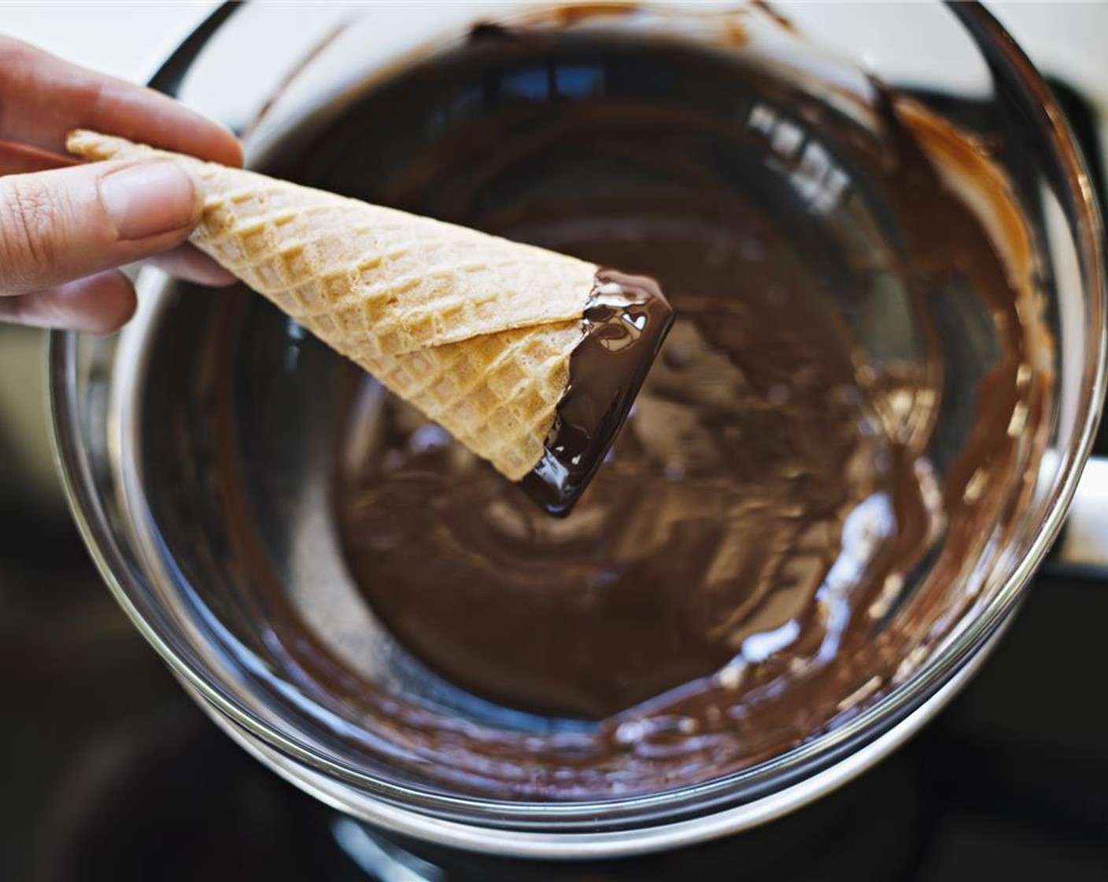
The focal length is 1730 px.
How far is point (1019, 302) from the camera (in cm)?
38.0
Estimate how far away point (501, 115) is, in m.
0.415
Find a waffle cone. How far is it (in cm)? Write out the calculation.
Pixel: (400, 300)
Opposite edges: (76, 131), (564, 384)
Apparent size = √((564 − 76)² + (384 − 131)²) = 550 px
Physical size ≈ 10.5 cm
Distance = focal length × physical size / apparent size = 1730 × 10.5 / 550 = 33.0 cm
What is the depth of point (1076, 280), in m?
0.361
